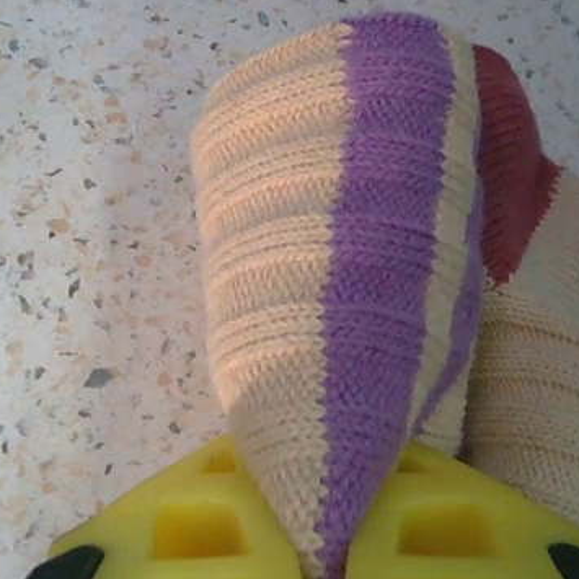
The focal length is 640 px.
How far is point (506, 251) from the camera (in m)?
0.113
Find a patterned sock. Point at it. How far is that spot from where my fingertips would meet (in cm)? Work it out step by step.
Where the fingertips would meet: at (325, 473), depth ≈ 9.3 cm
Patterned sock: at (340, 198), depth ≈ 8.1 cm
Forward = object depth - fingertip depth = 8.1 - 9.3 = -1.2 cm
Right of the fingertips ≈ 0.2 cm
Down from the fingertips ≈ -3.9 cm
Distance = √(forward² + right² + down²) = √((-1.2)² + 0.2² + (-3.9)²) = 4.1 cm
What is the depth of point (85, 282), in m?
0.127
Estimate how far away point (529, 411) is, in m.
0.110
